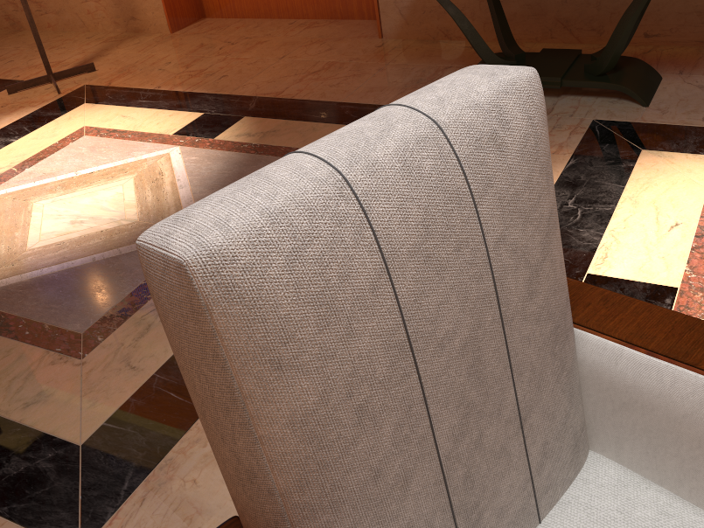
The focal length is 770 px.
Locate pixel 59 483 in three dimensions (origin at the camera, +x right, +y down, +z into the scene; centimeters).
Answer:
(-67, 50, 181)

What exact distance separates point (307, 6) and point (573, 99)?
216cm

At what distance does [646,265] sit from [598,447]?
1117mm

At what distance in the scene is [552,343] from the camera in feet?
3.43

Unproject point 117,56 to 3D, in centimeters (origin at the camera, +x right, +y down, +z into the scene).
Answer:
(-143, -127, 469)

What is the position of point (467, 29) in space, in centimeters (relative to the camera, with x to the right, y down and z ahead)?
(48, -98, 318)

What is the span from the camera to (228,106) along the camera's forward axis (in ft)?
12.2

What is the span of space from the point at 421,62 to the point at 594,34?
0.84m

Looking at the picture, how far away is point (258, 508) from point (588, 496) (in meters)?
0.52

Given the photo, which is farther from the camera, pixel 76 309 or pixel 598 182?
pixel 598 182

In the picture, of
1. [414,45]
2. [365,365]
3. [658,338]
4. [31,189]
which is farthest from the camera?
[414,45]

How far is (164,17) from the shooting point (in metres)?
4.91

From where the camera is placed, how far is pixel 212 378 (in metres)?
0.76

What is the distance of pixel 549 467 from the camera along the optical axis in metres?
1.09

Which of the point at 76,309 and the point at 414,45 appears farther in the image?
the point at 414,45

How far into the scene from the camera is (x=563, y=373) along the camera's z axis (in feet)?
3.56

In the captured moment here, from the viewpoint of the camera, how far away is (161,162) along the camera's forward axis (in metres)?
3.26

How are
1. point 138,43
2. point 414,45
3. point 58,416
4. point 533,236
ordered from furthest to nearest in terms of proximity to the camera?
1. point 138,43
2. point 414,45
3. point 58,416
4. point 533,236

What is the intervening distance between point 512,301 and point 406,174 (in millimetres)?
238

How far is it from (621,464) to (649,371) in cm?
20

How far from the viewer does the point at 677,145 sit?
273 centimetres

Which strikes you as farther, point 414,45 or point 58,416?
point 414,45

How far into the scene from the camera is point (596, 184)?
2591 mm
